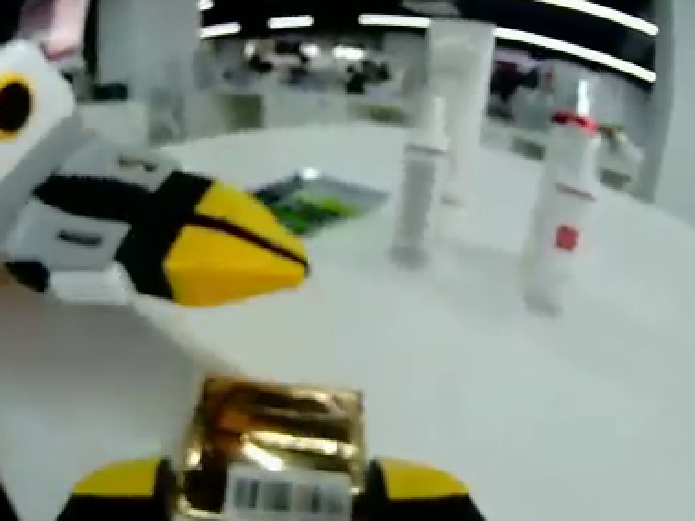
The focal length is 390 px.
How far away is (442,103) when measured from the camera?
246mm

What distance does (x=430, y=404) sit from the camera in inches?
6.68

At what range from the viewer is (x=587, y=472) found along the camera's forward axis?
5.34 inches

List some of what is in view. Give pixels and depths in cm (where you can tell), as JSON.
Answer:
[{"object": "white bench", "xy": [609, 404]}, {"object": "gold packet", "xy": [270, 450], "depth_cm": 12.3}, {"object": "white bottles", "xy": [554, 221], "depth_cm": 22.3}]

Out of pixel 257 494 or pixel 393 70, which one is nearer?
pixel 257 494

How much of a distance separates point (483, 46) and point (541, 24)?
5000 millimetres

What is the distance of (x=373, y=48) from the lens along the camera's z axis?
14.360 feet

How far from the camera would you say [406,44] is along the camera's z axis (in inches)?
170.78

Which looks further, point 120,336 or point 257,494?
point 120,336

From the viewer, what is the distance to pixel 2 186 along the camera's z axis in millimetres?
110

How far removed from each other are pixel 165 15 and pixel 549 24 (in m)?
4.445

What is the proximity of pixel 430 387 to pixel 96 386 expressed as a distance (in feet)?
0.524

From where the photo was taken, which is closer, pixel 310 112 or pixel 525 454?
pixel 525 454

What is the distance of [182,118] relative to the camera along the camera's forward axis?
3.331 m

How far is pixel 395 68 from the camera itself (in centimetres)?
442.8

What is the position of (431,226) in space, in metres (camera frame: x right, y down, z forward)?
(0.061, -0.024, 0.274)

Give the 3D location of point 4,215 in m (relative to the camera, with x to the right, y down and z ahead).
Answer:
(-0.141, -0.023, 0.116)

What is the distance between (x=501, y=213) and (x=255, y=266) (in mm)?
396
